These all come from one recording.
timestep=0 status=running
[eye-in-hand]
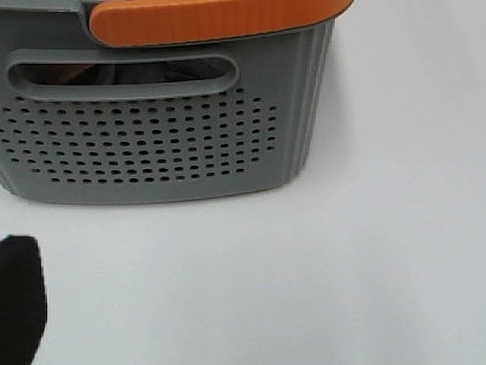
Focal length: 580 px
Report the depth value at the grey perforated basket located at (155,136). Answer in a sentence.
I'd estimate 359 mm.
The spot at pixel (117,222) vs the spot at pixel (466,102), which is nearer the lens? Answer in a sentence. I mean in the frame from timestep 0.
The spot at pixel (117,222) is in front.
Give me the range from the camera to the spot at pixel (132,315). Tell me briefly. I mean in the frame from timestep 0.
Estimated at 383 mm.
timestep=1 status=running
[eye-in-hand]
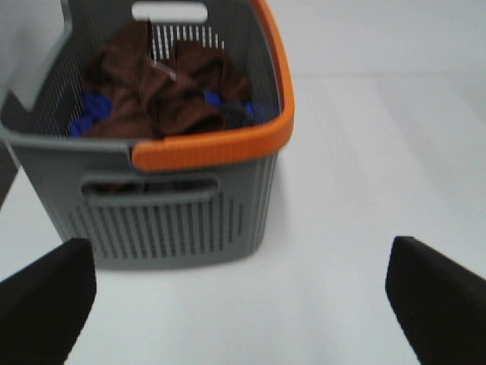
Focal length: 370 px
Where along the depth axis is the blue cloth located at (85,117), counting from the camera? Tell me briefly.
Roughly 492 mm.
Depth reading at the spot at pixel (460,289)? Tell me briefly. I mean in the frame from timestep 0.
Maybe 391 mm.
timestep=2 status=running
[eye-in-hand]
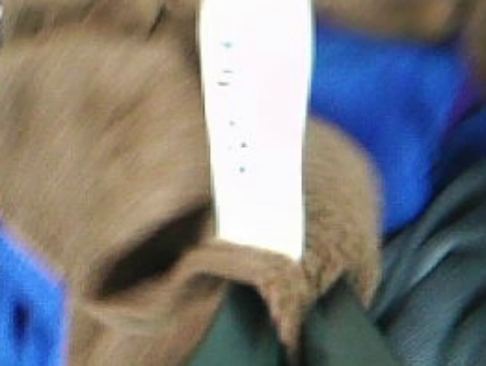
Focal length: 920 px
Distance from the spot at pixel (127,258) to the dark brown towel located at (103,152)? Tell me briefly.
Looks like 36 mm.
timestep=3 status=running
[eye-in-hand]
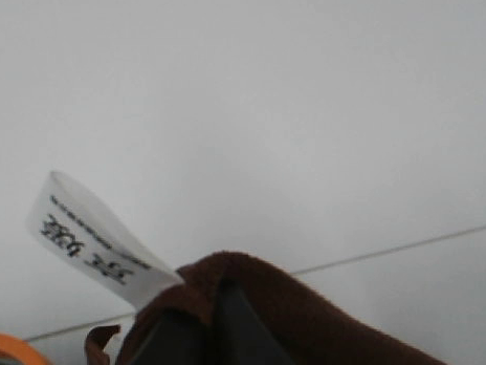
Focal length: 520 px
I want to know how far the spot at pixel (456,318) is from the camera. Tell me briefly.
499 mm from the camera.
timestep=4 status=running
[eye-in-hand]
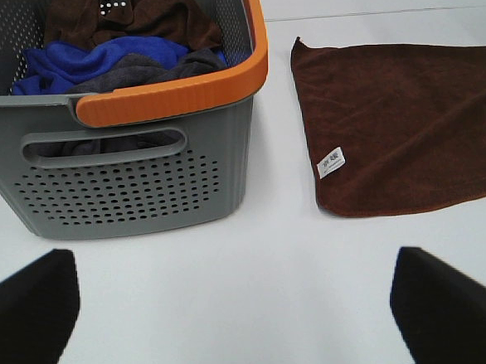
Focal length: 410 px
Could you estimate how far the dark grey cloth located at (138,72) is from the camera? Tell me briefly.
Maybe 454 mm.
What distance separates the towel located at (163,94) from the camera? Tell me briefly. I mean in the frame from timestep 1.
443 mm or so.
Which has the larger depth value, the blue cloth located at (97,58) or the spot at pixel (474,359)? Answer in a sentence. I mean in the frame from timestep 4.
That would be the blue cloth located at (97,58).
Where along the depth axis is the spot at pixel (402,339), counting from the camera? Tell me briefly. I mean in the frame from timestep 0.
Maybe 372 mm.
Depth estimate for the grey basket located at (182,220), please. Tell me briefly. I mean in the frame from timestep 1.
Roughly 370 mm from the viewpoint.
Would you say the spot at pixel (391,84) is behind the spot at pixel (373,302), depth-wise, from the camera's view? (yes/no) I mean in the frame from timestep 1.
yes
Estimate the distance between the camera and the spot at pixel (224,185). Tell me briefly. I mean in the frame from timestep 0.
417 mm from the camera.
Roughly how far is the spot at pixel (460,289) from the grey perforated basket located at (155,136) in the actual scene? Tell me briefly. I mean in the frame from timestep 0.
About 223 mm.
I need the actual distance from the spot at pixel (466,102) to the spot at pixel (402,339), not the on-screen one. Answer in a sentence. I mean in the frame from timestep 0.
They're about 224 mm apart.
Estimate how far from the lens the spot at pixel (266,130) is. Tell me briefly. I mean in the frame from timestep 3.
Roughly 623 mm.
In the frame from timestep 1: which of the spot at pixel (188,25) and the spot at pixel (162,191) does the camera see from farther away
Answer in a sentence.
I'd go with the spot at pixel (188,25).
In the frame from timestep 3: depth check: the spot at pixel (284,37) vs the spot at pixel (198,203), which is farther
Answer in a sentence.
The more distant is the spot at pixel (284,37).
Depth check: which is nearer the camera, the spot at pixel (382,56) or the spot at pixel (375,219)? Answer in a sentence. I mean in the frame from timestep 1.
That would be the spot at pixel (375,219).
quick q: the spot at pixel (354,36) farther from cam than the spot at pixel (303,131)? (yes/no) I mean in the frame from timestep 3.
yes
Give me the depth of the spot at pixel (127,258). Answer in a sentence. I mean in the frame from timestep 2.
Its depth is about 311 mm.
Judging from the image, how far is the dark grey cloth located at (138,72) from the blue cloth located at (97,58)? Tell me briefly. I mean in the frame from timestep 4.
roughly 48 mm
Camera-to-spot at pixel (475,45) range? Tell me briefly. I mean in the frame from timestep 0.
534 mm.
